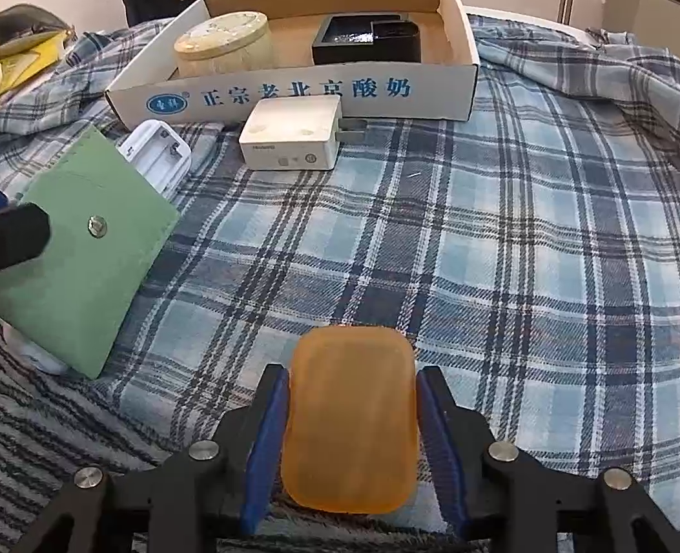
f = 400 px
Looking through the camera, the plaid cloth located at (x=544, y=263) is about 15.5 cm away.
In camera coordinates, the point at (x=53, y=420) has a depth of 10.5 cm.
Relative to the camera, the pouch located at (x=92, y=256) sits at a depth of 14.6 cm.
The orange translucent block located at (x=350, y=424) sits 11.3 cm from the camera.
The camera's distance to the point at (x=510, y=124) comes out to 21.1 cm.
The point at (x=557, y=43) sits 23.8 cm from the camera.
